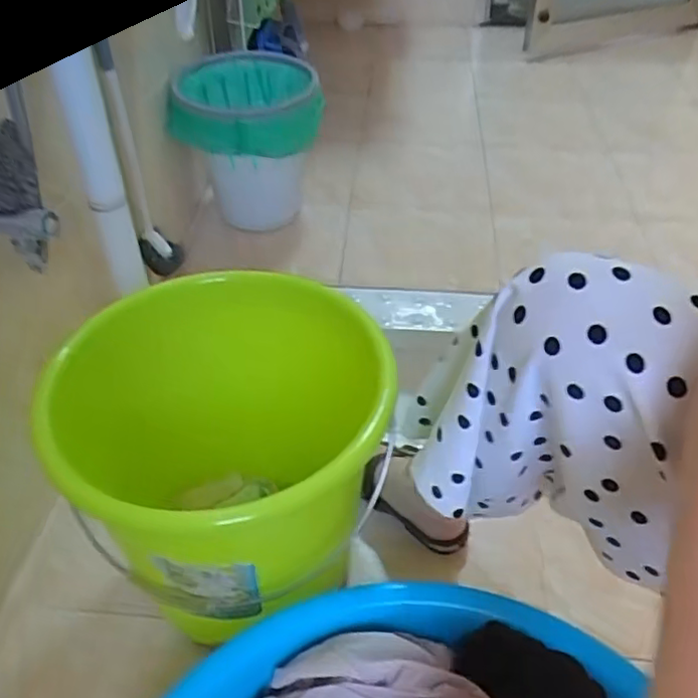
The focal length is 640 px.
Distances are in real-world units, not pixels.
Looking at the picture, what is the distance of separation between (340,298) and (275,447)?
20.5cm

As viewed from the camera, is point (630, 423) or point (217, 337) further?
point (217, 337)

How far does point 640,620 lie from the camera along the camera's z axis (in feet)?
2.38

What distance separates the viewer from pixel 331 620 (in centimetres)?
55.0

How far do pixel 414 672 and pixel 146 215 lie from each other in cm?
80.8

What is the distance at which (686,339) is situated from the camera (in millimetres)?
372

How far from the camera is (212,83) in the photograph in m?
1.23

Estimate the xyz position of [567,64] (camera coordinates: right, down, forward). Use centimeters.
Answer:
(63.9, -83.0, 186.9)

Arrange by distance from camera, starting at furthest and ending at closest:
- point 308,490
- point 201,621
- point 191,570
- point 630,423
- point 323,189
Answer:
point 323,189
point 201,621
point 191,570
point 308,490
point 630,423

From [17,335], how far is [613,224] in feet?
4.29

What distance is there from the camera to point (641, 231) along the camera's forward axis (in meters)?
1.52

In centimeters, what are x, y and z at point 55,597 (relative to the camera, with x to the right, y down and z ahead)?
(-32.4, 27.5, 70.8)

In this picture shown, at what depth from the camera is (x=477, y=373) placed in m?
0.46

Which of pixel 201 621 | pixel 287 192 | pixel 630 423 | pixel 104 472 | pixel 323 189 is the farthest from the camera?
pixel 323 189

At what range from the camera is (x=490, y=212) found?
140.5 cm

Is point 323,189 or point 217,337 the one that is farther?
point 323,189

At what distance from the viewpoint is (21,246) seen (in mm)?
668

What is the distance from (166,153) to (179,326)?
655mm

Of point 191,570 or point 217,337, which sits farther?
point 217,337

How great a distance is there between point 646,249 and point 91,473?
125.9cm

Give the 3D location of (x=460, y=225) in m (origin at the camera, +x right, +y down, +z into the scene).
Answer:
(0.225, -0.249, 1.294)

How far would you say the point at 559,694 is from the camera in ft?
1.69

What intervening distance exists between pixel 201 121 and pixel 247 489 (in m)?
0.71
